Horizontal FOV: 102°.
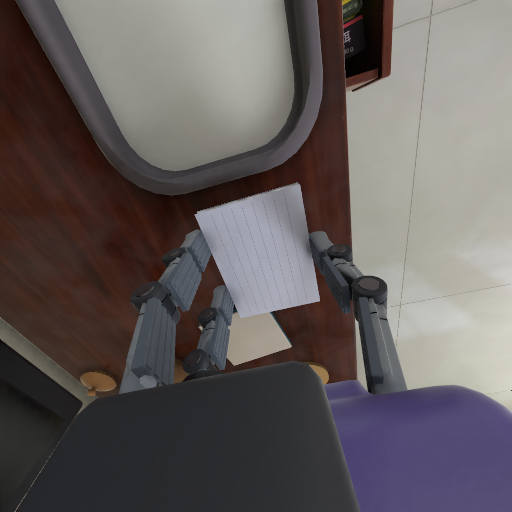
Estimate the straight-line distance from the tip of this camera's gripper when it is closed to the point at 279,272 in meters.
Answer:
0.02

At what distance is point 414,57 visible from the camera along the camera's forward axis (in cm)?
44.7

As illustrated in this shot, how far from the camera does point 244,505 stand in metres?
0.01

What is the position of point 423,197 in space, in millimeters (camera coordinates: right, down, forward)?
(482, -168, 596)

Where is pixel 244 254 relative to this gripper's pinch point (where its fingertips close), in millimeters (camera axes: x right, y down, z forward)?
(-15, -11, 8)

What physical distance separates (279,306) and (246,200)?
100 mm

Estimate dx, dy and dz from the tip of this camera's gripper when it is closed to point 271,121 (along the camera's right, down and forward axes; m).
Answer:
(0.005, -0.113, 0.005)

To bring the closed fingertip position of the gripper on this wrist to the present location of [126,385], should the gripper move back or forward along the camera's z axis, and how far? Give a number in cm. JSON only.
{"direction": "back", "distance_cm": 9.2}

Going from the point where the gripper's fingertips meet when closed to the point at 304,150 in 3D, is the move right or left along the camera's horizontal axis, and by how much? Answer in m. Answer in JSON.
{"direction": "right", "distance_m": 0.035}

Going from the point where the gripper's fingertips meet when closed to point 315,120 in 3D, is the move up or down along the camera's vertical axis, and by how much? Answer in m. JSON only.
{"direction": "up", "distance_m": 0.108}

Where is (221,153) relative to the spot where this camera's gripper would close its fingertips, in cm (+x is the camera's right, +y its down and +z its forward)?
(-3.5, -9.3, 1.6)

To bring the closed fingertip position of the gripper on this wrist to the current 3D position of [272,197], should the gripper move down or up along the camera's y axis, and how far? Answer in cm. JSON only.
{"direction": "up", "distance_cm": 4.9}

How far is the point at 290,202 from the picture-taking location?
5.59 inches

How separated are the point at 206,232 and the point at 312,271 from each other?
0.295 ft

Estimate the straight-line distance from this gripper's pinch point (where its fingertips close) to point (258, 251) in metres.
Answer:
0.01

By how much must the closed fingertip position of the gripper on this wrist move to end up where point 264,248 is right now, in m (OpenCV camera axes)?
(0.000, -0.015, 0.005)

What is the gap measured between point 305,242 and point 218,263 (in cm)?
7.0

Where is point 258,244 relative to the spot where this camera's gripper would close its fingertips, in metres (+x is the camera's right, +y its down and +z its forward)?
(-0.005, -0.018, 0.004)

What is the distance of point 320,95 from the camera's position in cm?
14.3

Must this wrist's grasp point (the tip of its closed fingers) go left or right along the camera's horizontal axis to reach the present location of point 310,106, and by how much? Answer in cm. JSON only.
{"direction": "right", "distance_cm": 3.1}
